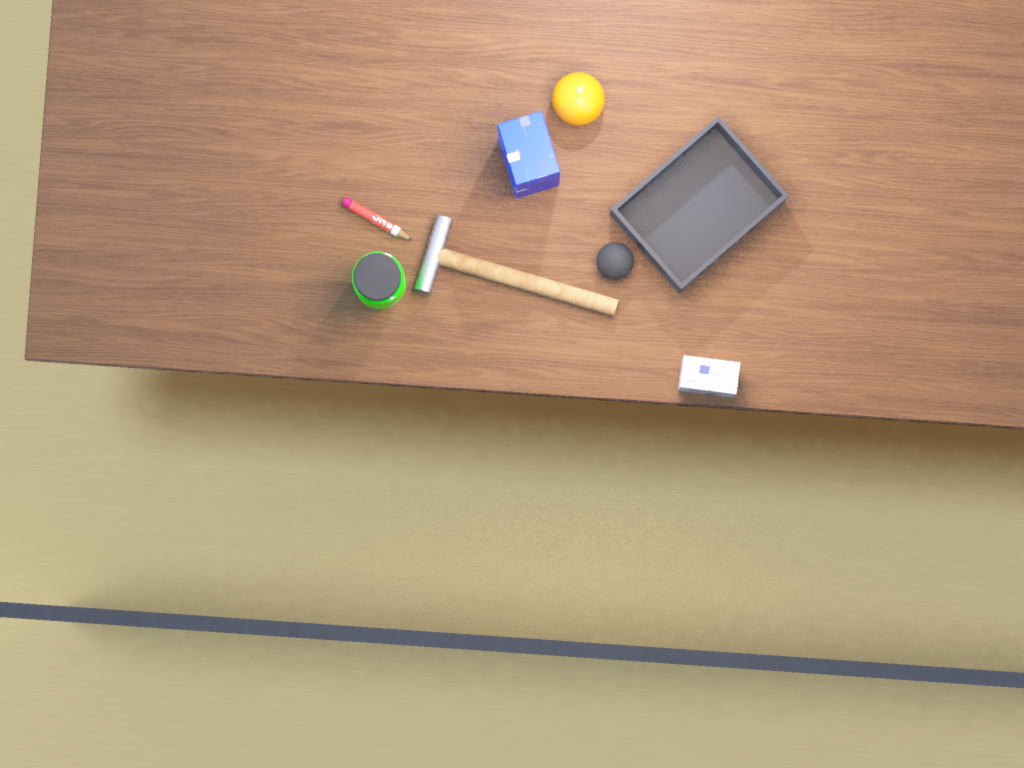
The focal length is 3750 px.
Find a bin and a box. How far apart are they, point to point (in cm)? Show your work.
Bin: pixel (698, 204), depth ~ 539.2 cm
Box: pixel (709, 376), depth ~ 530.0 cm
Gap across the image ~ 24.8 cm
Depth gap = 539.2 - 530.0 = 9.2 cm
Straight-line distance = sqrt(gap across the image**2 + depth gap**2) = sqrt(24.8**2 + 9.2**2) = 26.5 cm
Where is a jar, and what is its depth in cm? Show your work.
Position in the image: (378, 280)
Edge pixels: (366, 255), (391, 305)
Span in pixels = sqrt((391 - 366)**2 + (305 - 255)**2) = 56 px
Actual span ~ 8.1 cm
Depth = focal length * actual span / span in pixels = 3750 * 8.1 / 56 = 542.4 cm
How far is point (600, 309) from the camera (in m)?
5.363
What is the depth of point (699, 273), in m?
5.321
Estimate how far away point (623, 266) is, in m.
5.339
